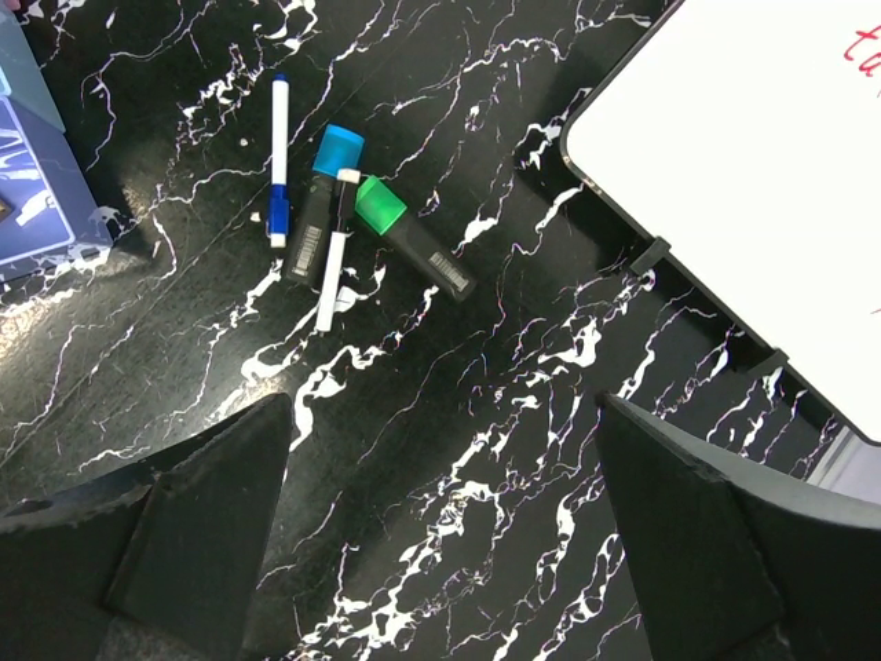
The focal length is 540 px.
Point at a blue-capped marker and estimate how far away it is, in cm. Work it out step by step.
Location: (280, 207)
Opposite edges: (278, 75), (278, 248)
Span in pixels = 248 − 75 = 173 px
True span ≈ 11.4 cm
Distance from the camera = focal length × true span / span in pixels = 540 × 11.4 / 173 = 35.6 cm
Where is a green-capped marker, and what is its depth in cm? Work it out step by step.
Location: (380, 207)
Opposite edges: (360, 187), (467, 295)
Span in pixels = √((467 − 360)² + (295 − 187)²) = 152 px
True span ≈ 10.4 cm
Distance from the camera = focal length × true span / span in pixels = 540 × 10.4 / 152 = 36.9 cm
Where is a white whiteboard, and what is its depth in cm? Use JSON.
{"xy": [733, 138], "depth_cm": 35.5}
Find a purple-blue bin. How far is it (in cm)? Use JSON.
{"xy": [47, 175], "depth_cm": 26.9}
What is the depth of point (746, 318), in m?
0.424
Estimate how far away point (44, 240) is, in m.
0.324
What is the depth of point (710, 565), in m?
0.086
